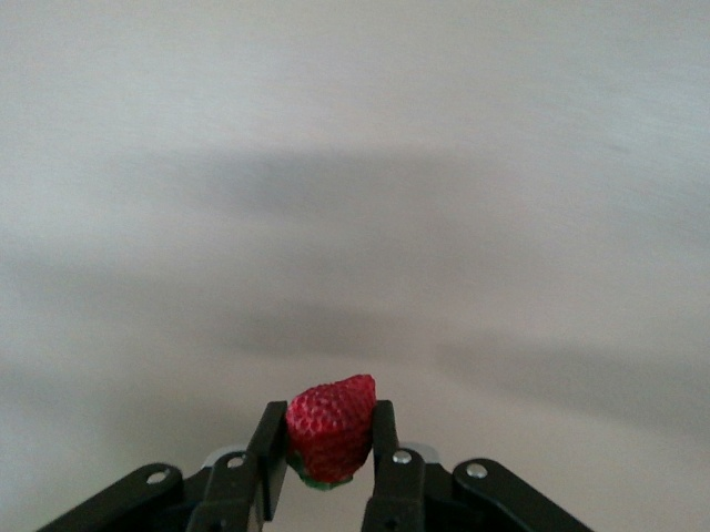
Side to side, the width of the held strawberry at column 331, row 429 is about 27 mm.
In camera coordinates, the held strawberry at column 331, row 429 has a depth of 132 mm.
